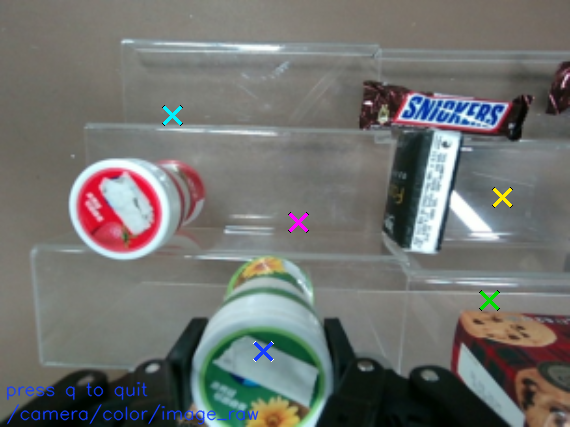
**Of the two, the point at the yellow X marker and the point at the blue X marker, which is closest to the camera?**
The point at the blue X marker

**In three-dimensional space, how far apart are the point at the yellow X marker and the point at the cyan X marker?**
13.3 in

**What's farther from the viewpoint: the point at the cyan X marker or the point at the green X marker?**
The point at the cyan X marker

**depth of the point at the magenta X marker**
13.8 in

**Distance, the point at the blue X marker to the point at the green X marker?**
6.1 in

